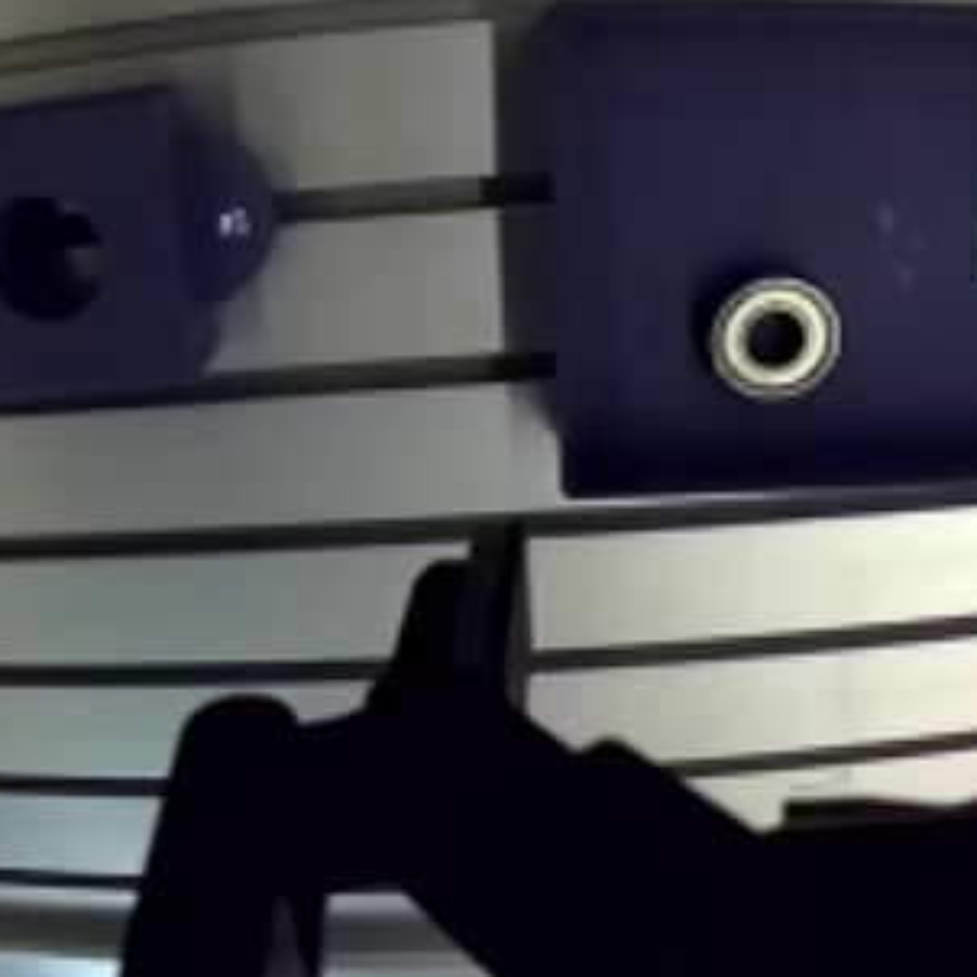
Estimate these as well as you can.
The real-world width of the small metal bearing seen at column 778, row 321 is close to 35 mm.
